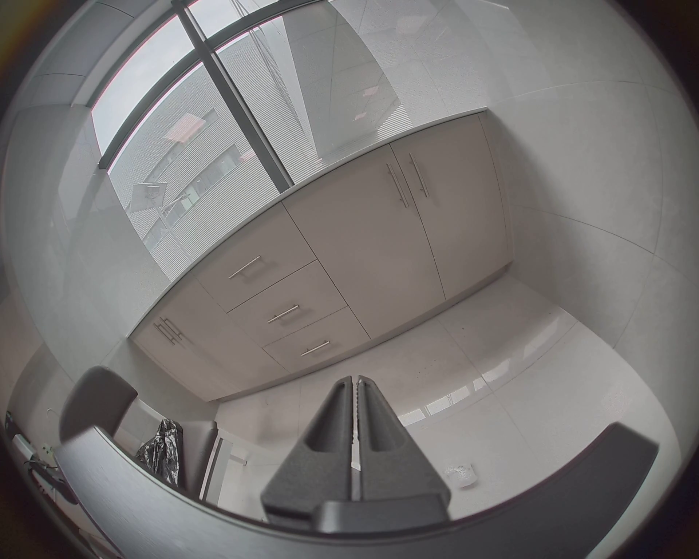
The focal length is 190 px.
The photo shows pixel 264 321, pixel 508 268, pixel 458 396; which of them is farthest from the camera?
pixel 508 268

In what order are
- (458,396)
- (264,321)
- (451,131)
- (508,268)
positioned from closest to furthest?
1. (451,131)
2. (458,396)
3. (264,321)
4. (508,268)

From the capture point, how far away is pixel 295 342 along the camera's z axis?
783 millimetres

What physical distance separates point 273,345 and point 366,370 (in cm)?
44.3

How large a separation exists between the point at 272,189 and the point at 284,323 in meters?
0.69

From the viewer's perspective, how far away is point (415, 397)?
618 millimetres

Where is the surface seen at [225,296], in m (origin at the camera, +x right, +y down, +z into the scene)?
(-0.475, 0.062, 0.644)

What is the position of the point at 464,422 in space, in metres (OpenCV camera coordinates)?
(0.373, 0.461, 0.459)

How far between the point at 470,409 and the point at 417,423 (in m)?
0.19

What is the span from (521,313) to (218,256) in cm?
121.9

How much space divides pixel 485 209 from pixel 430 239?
26.7cm

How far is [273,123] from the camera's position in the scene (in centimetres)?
76.1

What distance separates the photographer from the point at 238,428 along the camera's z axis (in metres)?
0.82

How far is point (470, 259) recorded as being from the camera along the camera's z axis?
0.70m

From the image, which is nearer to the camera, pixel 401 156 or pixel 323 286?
pixel 401 156

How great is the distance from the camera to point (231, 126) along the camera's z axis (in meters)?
0.71

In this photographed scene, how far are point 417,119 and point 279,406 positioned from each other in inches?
68.83

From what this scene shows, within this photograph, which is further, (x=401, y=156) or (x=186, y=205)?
(x=186, y=205)

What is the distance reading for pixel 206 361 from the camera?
2.581ft

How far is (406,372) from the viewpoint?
2.386 ft

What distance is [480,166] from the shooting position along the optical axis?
53.5cm

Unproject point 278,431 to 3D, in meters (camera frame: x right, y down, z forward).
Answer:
(-0.346, 0.740, 0.734)

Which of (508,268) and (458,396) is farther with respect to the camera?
(508,268)
